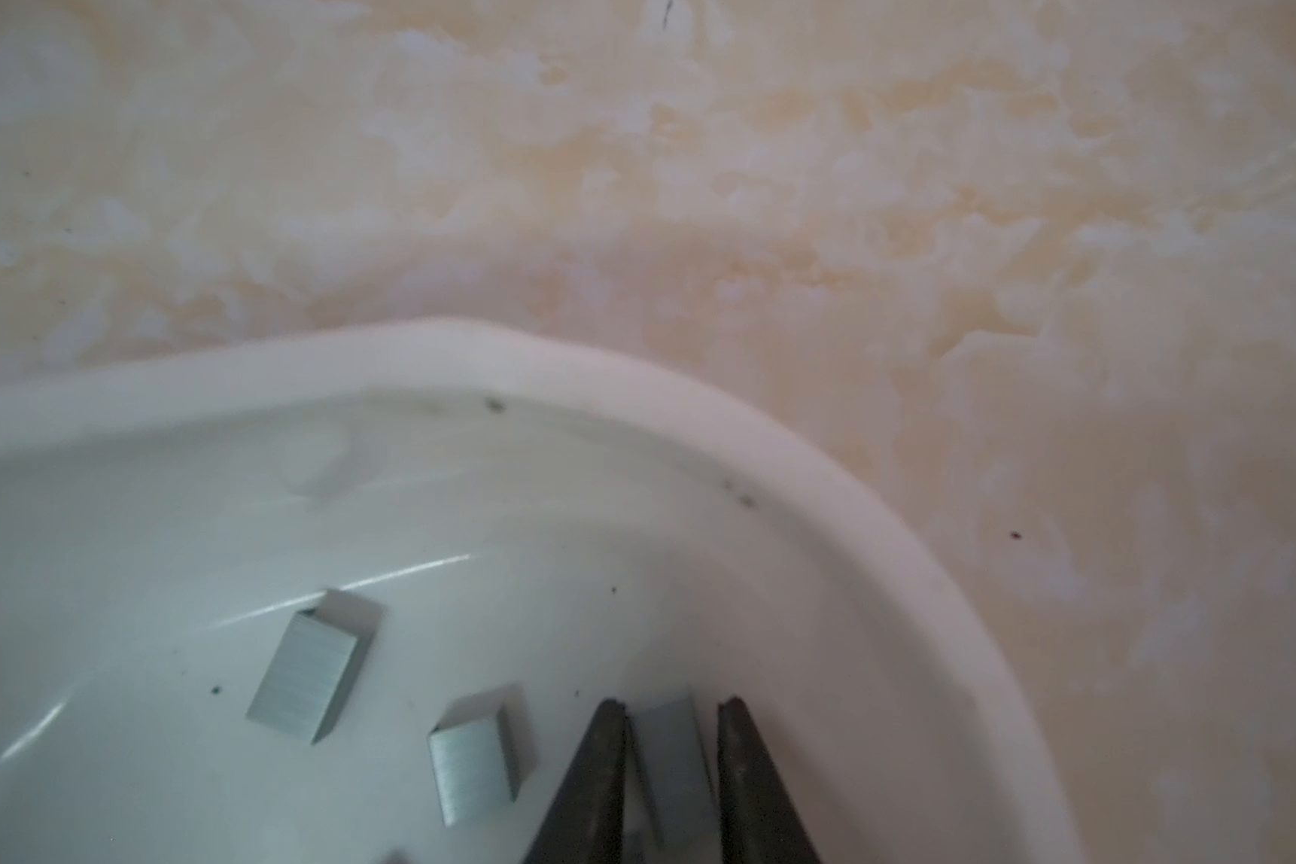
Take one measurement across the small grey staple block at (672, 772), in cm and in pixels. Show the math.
True size: about 1.2 cm
Opposite edges: (641, 779), (705, 765)
Apparent size = sqrt((705 - 641)^2 + (779 - 765)^2) = 66 px
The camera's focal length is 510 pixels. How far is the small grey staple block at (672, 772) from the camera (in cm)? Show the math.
Distance from the camera = focal length * true size / apparent size = 510 * 1.2 / 66 = 9.3 cm
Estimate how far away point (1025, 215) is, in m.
0.12
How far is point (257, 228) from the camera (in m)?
0.11
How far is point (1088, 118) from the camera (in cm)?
13.1
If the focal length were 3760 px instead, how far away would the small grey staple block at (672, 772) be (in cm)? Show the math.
Distance from the camera = focal length * true size / apparent size = 3760 * 1.2 / 66 = 68.4 cm
